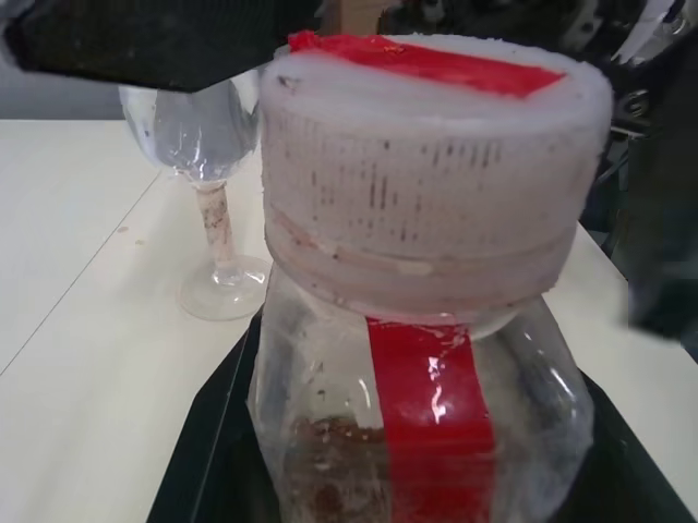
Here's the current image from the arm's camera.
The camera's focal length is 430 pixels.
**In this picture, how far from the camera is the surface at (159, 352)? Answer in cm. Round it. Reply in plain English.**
The z-distance from the camera to the surface at (159, 352) is 27 centimetres.

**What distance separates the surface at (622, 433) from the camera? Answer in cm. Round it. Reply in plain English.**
The z-distance from the camera to the surface at (622, 433) is 6 centimetres.

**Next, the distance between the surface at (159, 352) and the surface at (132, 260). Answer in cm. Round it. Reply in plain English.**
The actual distance between the surface at (159, 352) and the surface at (132, 260) is close to 11 centimetres.

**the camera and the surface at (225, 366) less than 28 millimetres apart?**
no

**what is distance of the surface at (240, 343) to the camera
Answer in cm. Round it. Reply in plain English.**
The surface at (240, 343) sits 7 centimetres from the camera.

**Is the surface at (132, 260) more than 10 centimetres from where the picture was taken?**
yes

